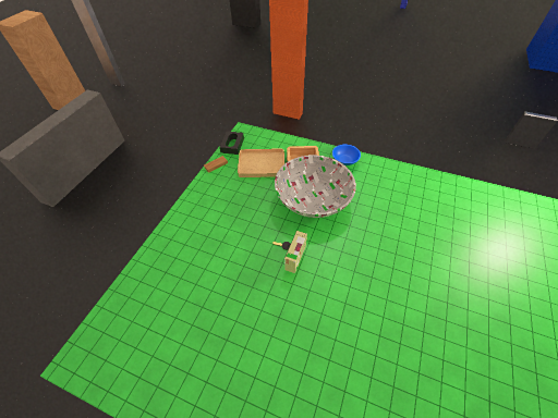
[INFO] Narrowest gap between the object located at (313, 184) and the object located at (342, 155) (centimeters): 4.2
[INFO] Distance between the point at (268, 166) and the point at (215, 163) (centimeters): 15.7
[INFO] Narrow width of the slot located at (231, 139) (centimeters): 2.8
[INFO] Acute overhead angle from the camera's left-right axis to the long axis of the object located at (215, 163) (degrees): 37
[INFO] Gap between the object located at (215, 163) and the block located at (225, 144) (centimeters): 2.3
